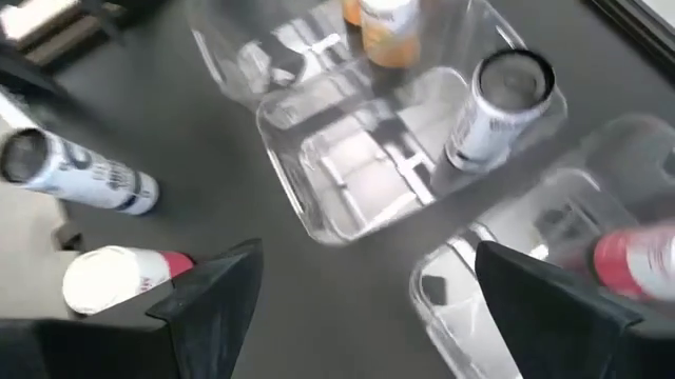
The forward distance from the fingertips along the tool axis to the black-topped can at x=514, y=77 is 17.9 cm.
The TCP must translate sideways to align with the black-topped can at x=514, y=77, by 12.3 cm right.
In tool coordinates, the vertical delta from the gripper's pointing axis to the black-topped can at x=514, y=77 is 4.7 cm up.
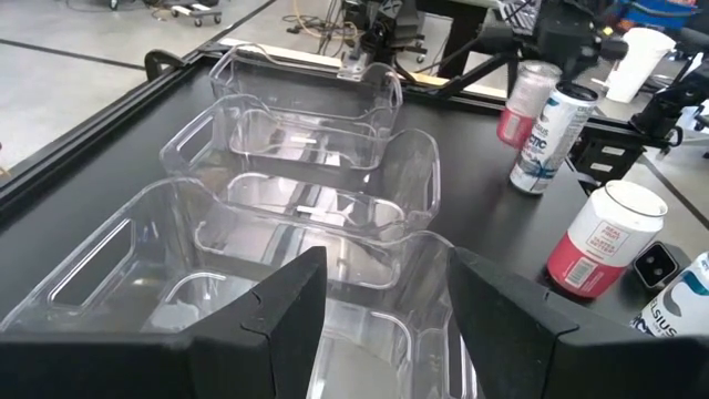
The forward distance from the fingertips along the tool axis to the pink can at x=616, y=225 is 20.9 cm.
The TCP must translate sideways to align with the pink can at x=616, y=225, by 23.1 cm right.
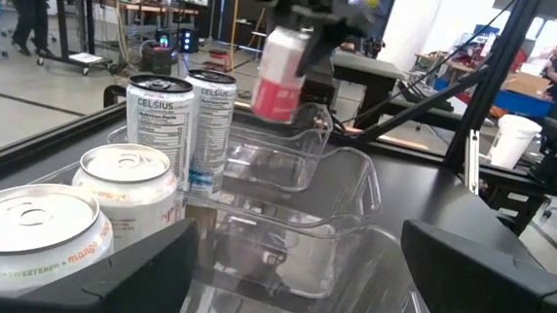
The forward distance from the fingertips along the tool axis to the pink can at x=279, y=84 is 33.8 cm.
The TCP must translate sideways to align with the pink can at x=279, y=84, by 0.8 cm left.
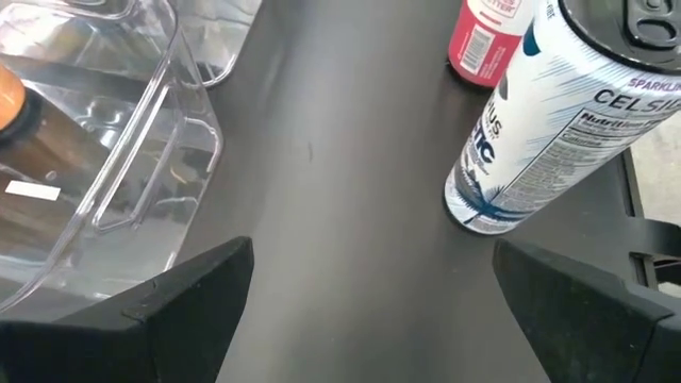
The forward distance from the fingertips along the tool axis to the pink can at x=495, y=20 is 14.8 cm.
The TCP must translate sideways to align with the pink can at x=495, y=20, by 8.7 cm right.
